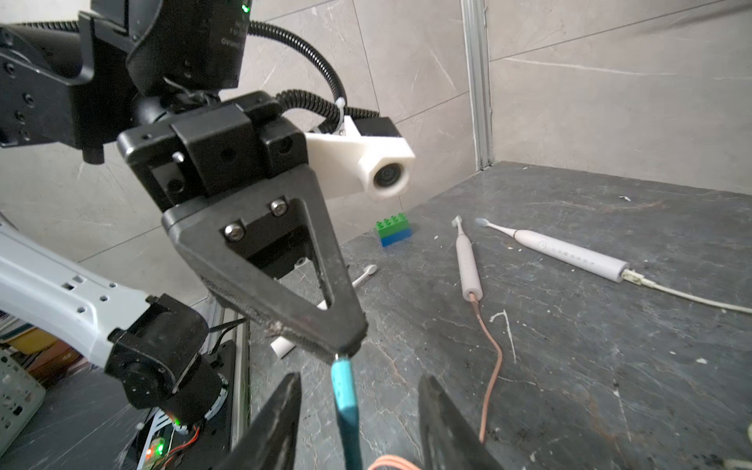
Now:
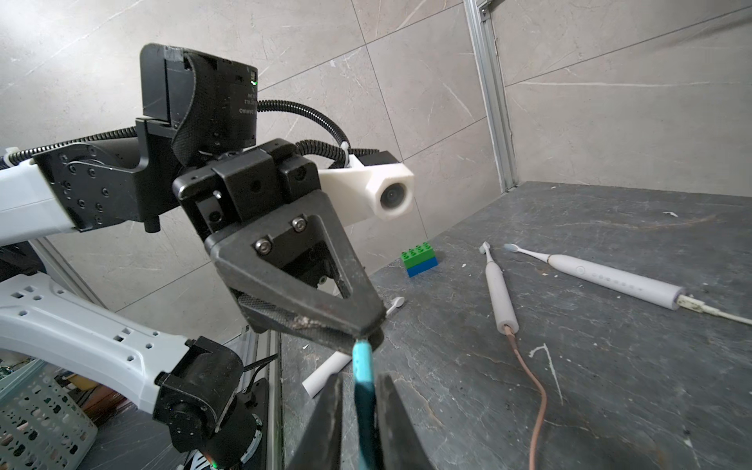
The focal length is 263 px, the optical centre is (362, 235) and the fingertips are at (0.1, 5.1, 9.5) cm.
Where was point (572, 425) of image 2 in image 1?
[522, 380]
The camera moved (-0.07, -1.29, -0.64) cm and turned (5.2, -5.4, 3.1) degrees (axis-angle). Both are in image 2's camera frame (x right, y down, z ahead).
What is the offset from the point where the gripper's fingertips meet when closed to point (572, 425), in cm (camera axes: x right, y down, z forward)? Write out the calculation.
Match in image 1: (522, 380)
Lens distortion: small, but non-square pixels can throw off triangulation
Depth ~ 23.6 cm
Right of the camera ~ 19.0 cm
Down from the camera ~ 15.9 cm
Offset = (right, down, depth) - fingertips = (19.0, 15.9, 23.6) - (0.1, 5.1, 9.5) = (18.9, 10.8, 14.1) cm
Would closing now pinch that exact spot? no
